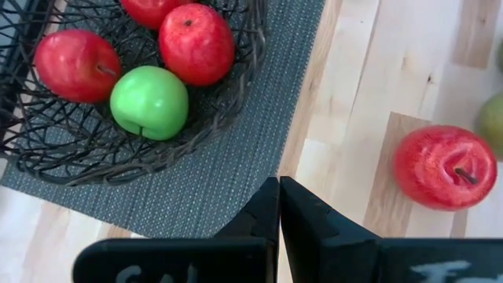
Q1. For this image, determine the depth of the red apple at x=446, y=170.
(A) 0.22 m (B) 0.14 m
A1. (A)

Q2. How far should the jaws open to grab the green apple at x=149, y=98?
(A) 0.04 m (B) 0.08 m
A2. (B)

